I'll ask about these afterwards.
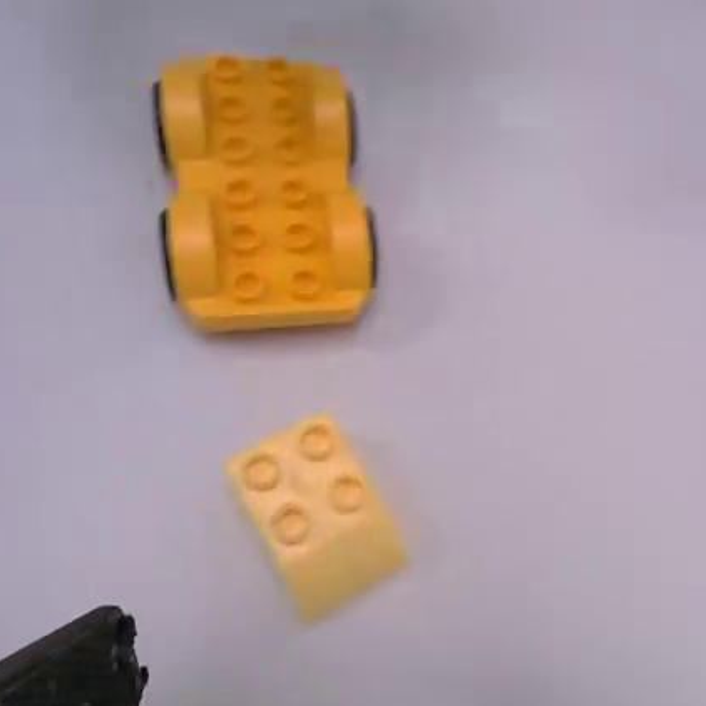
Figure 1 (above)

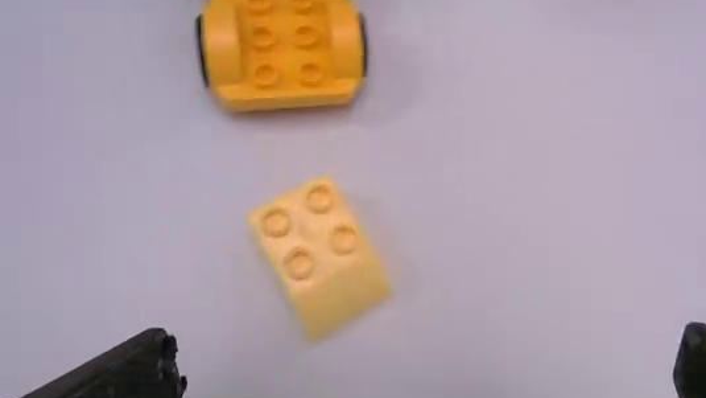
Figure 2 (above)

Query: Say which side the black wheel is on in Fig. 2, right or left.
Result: left
